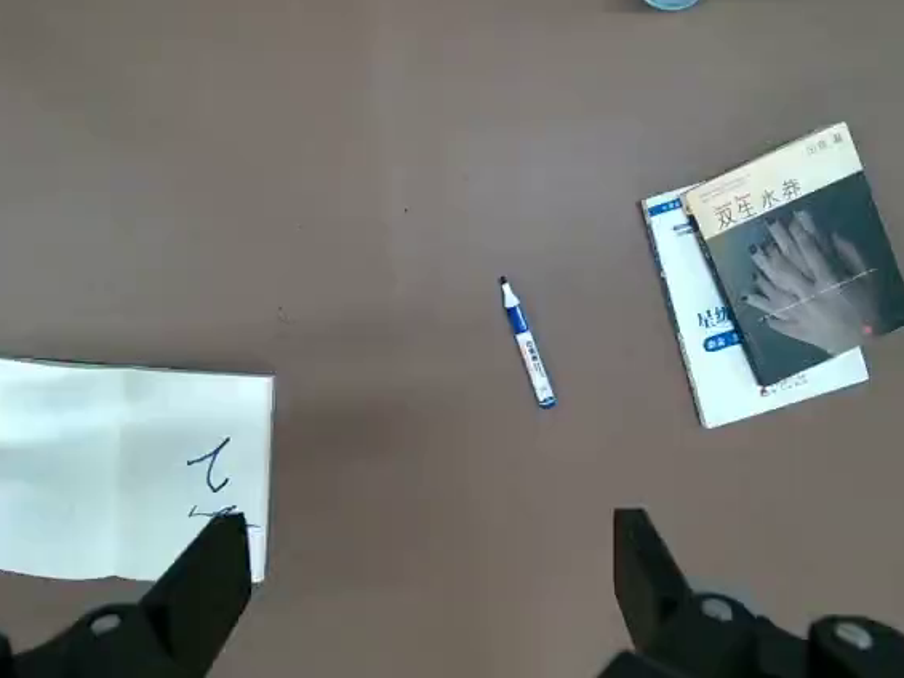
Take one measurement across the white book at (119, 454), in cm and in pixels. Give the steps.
True span ≈ 20.8 cm
Opposite edges: (115, 575), (123, 367)
Apparent span = √((123 − 115)² + (575 − 367)²) = 208 px
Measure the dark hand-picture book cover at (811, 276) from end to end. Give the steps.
True span ≈ 20.9 cm
Opposite edges: (763, 157), (842, 353)
Apparent span = √((842 − 763)² + (353 − 157)²) = 211 px
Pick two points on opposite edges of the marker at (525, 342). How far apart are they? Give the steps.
True span ≈ 13.6 cm
Opposite edges: (502, 277), (549, 406)
Apparent span = √((549 − 502)² + (406 − 277)²) = 137 px
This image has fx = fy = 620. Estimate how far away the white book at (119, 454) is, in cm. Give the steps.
Distance from the camera = focal length × true span / apparent span = 620 × 20.8 / 208 = 62.0 cm
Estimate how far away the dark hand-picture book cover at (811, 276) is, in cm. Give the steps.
Distance from the camera = focal length × true span / apparent span = 620 × 20.9 / 211 = 61.4 cm
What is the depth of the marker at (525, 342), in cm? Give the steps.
Distance from the camera = focal length × true span / apparent span = 620 × 13.6 / 137 = 61.5 cm
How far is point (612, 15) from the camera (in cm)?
60.0
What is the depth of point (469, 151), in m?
0.60
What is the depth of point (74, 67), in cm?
58.8
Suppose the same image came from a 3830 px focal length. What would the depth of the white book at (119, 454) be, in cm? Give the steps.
Distance from the camera = focal length × true span / apparent span = 3830 × 20.8 / 208 = 383.0 cm
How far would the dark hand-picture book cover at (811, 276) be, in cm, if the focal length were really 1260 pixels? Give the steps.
Distance from the camera = focal length × true span / apparent span = 1260 × 20.9 / 211 = 124.8 cm
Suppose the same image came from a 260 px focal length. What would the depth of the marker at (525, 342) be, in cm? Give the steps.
Distance from the camera = focal length × true span / apparent span = 260 × 13.6 / 137 = 25.8 cm
